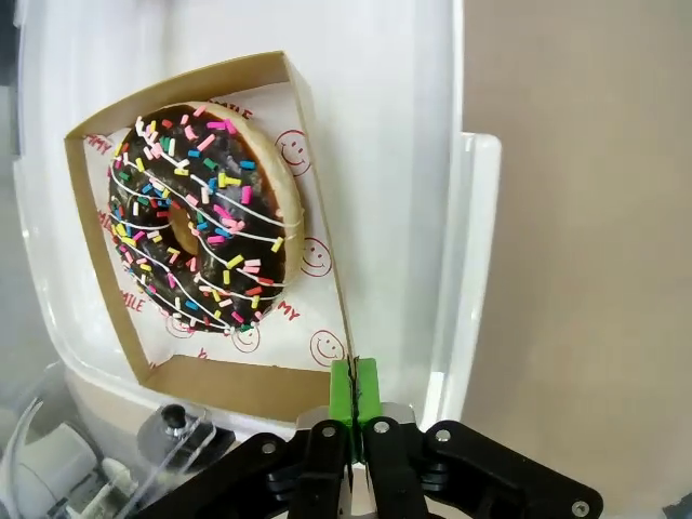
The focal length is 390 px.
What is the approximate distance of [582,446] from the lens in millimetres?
199

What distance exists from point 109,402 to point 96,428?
0.075 meters

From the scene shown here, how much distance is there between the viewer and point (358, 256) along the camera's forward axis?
18.3 centimetres

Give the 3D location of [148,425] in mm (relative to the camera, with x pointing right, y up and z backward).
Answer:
(-121, -100, -207)

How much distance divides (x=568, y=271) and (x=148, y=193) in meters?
0.196

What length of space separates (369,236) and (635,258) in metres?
0.136

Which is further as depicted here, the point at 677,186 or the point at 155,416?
the point at 155,416

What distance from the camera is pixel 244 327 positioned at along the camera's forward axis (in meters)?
0.162

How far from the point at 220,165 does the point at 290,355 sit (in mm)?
105

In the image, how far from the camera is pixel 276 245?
146 mm

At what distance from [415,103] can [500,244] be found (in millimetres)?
76

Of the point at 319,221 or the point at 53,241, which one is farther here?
the point at 53,241

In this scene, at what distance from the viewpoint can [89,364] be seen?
26.1 cm

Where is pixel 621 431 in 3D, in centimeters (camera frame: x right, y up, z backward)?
(17.8, -10.8, -19.0)

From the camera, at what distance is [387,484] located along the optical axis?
78 millimetres

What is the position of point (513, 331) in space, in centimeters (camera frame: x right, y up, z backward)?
(8.6, -3.5, -18.6)

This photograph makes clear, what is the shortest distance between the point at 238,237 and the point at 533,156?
13.1 cm

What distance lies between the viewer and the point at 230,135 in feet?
0.440

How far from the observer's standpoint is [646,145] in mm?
139

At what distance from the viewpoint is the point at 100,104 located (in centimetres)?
19.4

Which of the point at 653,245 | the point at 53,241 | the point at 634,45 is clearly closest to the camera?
the point at 634,45

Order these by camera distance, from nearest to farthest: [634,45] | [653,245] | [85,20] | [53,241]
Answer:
1. [634,45]
2. [653,245]
3. [85,20]
4. [53,241]
